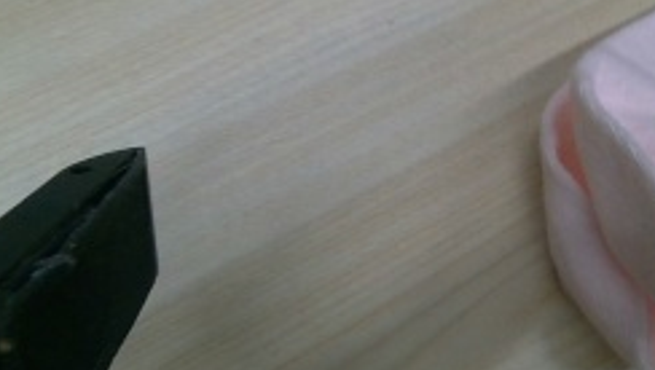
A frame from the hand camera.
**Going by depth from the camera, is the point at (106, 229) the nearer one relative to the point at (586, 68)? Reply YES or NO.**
YES

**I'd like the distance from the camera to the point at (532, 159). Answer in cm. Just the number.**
13.3

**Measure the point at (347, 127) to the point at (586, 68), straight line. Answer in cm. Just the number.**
5.3

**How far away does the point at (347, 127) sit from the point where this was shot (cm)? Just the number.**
13.3

